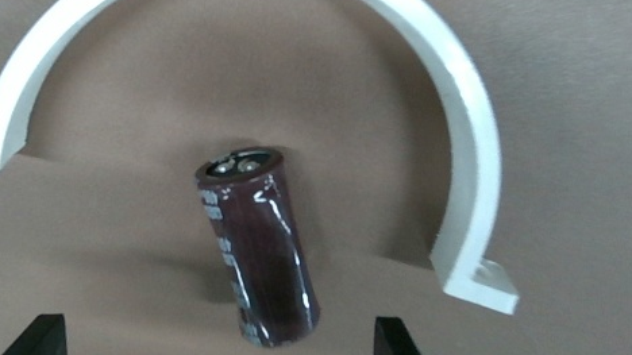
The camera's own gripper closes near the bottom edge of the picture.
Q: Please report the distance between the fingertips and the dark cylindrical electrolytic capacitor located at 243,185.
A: 5.2 cm from the fingertips.
